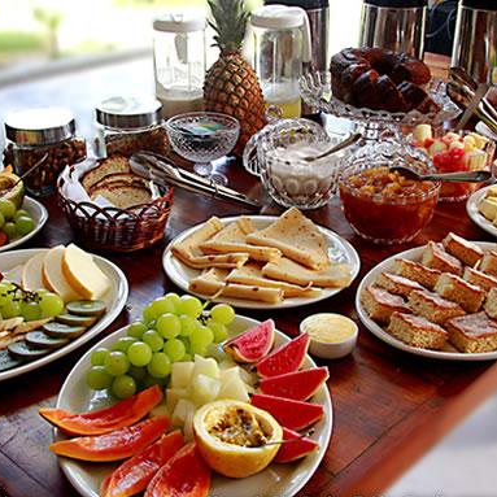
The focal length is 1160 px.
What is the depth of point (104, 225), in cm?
167.1
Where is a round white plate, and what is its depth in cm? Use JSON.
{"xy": [454, 353], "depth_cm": 146.6}
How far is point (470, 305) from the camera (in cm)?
153.3
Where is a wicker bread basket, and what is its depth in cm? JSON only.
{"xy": [116, 219], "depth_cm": 166.6}
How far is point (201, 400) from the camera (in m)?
1.33
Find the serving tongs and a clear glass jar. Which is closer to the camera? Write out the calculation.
Serving tongs: pixel (184, 178), depth ≈ 185.1 cm
Clear glass jar: pixel (280, 56), depth ≈ 213.2 cm
Depths: 185.1 < 213.2
Closer to the camera: serving tongs
